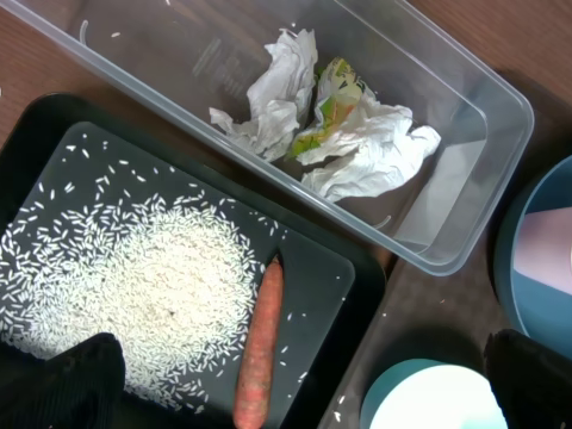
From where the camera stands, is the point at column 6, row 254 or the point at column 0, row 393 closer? the point at column 0, row 393
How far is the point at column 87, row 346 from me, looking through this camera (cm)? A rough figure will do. about 8 cm
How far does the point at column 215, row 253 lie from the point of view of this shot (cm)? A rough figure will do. about 30 cm
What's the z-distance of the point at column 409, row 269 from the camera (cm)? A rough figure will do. about 33 cm
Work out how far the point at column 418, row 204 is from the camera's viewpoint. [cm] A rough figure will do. about 32 cm
